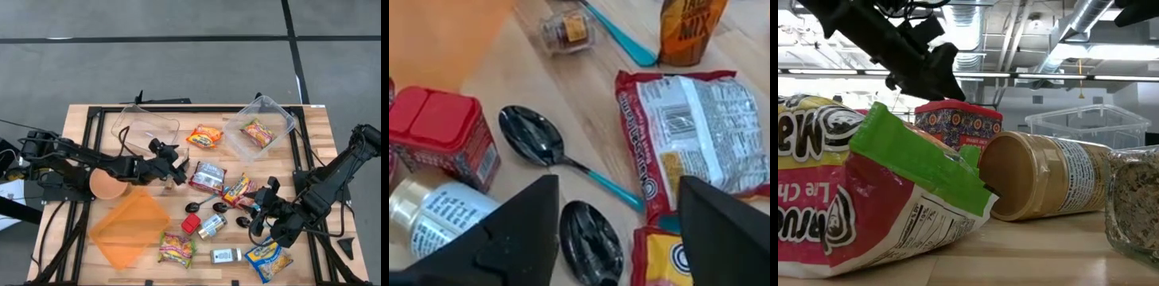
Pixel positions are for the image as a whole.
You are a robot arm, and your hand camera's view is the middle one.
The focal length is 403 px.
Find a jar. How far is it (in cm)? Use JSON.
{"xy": [440, 212], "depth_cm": 26.4}
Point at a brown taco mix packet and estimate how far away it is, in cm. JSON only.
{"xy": [695, 7], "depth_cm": 35.5}
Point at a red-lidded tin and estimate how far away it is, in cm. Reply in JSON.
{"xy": [440, 131], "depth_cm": 27.3}
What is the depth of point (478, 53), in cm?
42.5
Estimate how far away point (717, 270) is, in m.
0.08
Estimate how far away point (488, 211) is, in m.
0.27
